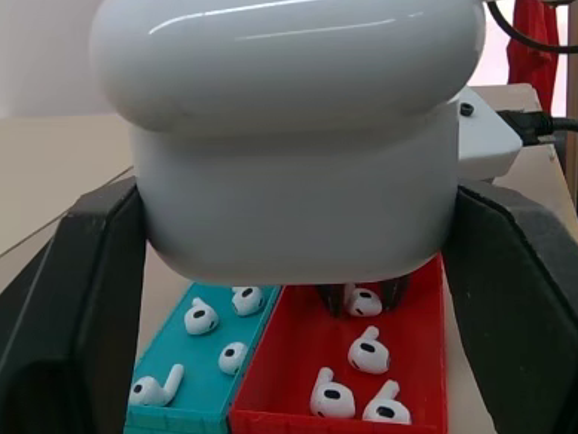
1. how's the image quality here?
it's evenly lit but a bit soft, with a bright patch in the top right corner.
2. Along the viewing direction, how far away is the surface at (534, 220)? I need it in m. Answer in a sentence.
The camera is separated from the surface at (534, 220) by 0.078 m.
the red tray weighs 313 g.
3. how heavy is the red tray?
the red tray weighs 313 g.
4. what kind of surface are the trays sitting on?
they're on a plain, pale beige surface.
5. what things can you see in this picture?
white earbuds, red and teal trays, dark gripper fingers, a big glossy white object, black cables
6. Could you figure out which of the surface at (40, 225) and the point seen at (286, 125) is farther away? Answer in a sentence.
Measured from the camera, the farther of the surface at (40, 225) and the point seen at (286, 125) is the surface at (40, 225).
